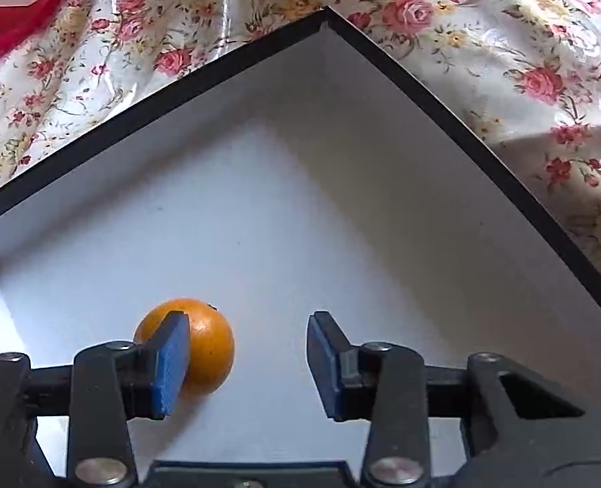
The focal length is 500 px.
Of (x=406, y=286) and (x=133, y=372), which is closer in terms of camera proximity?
(x=133, y=372)

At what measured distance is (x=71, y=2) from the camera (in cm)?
39.4

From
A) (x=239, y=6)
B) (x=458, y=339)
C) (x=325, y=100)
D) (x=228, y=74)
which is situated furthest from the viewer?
(x=239, y=6)

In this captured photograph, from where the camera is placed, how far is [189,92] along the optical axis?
8.57 inches

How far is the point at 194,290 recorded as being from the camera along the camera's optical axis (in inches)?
8.39

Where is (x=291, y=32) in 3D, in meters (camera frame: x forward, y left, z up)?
(0.228, 0.003, 0.102)

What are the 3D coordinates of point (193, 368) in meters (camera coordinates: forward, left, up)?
(0.173, 0.038, -0.045)

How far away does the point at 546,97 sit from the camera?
21.9 cm

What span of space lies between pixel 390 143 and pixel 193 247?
4.12 inches

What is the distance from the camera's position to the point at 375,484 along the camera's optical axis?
61mm

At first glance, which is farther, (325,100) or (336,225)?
(325,100)

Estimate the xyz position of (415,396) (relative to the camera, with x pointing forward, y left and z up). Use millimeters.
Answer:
(84, -20, -27)

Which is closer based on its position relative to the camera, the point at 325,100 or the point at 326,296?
the point at 326,296

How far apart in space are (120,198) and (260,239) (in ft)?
0.237

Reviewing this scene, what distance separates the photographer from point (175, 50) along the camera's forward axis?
0.296 m

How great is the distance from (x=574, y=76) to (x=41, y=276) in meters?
0.282

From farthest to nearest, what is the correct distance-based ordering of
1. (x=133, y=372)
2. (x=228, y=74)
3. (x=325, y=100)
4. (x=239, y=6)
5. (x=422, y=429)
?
(x=239, y=6) > (x=325, y=100) > (x=228, y=74) > (x=133, y=372) > (x=422, y=429)

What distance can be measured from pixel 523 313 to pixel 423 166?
3.19 inches

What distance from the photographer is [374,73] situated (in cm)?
22.6

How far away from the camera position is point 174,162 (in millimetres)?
237

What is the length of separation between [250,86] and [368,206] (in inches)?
3.21

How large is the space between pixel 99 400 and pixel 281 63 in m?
0.197

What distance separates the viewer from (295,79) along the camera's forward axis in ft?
0.800
